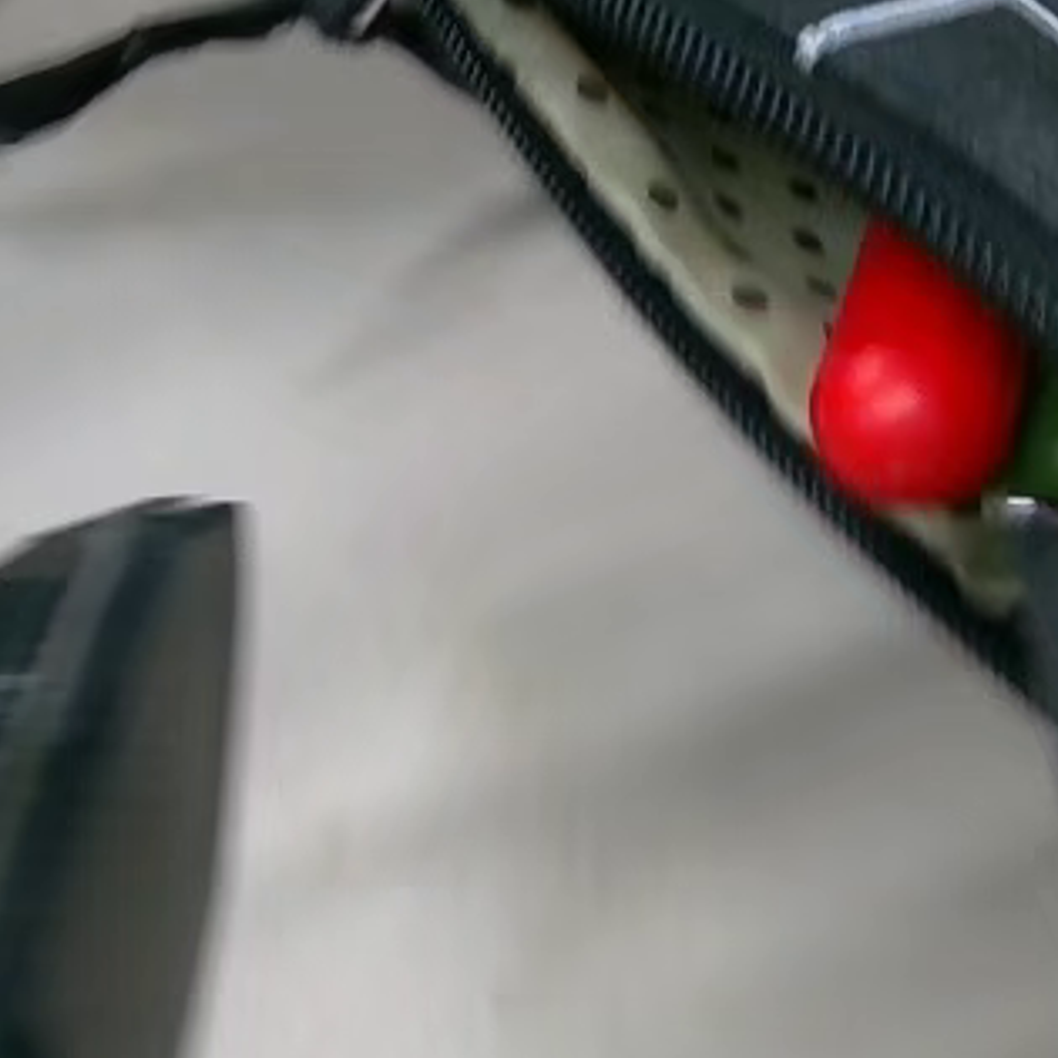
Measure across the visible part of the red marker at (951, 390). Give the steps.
True span ≈ 1.6 cm
Opposite edges: (828, 347), (1018, 414)
Span in the image = √((1018 - 828)² + (414 - 347)²) = 201 px
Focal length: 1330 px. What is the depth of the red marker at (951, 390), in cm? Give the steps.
Depth = focal length × true span / span in the image = 1330 × 1.6 / 201 = 10.6 cm
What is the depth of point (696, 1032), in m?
0.14
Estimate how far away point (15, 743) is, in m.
0.06
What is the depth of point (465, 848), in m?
0.15
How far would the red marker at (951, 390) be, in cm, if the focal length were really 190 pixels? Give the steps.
Depth = focal length × true span / span in the image = 190 × 1.6 / 201 = 1.5 cm
